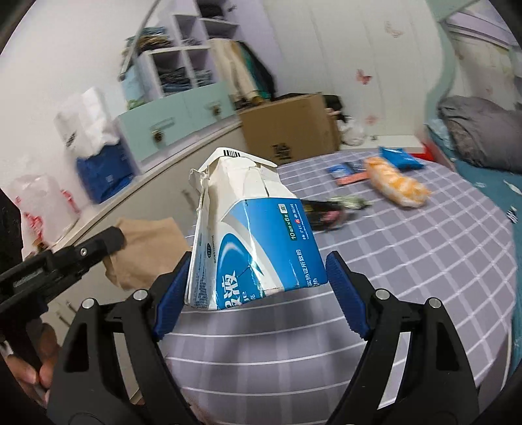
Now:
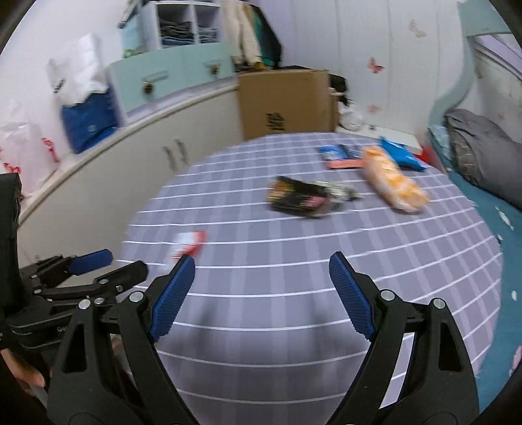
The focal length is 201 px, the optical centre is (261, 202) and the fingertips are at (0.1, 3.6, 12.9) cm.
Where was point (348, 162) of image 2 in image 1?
[355, 176]
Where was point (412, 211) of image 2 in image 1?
[418, 205]
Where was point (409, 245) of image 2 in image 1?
[419, 235]
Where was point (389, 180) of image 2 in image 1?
[391, 183]
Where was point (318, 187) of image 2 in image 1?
[332, 203]
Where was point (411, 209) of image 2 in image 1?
[416, 204]
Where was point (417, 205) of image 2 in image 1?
[420, 199]
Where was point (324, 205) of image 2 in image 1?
[340, 217]
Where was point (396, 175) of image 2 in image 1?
[397, 177]
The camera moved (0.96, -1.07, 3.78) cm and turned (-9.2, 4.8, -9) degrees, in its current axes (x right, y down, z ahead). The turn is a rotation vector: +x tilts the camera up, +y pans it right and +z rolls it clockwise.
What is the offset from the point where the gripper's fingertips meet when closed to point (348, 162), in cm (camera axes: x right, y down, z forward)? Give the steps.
Match in image 1: (355, 176)
Lens distortion: small
Without the rotation = (355, 176) rotated by (9.2, -4.8, 9) degrees = (343, 158)
Parallax in x = 343 - 348 = -5 px, too small to triangulate
Estimated depth ~ 31.6 cm
Right of the camera ~ 14.9 cm
Down from the camera ~ -6.7 cm
Offset = (right, down, depth) - fingertips = (14.9, -6.7, 31.6) - (0.1, 3.6, 12.9) = (14.8, -10.3, 18.7) cm
Between the fingers? no
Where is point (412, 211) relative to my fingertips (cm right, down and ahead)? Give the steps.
Match in image 1: (418, 205)
Lens distortion: too large to triangulate
Estimated depth ~ 21.1 cm
Right of the camera ~ 20.1 cm
Down from the camera ~ 1.2 cm
Offset = (right, down, depth) - fingertips = (20.1, 1.2, 21.1) - (0.1, 3.6, 12.9) = (20.0, -2.4, 8.2) cm
Between the fingers? no
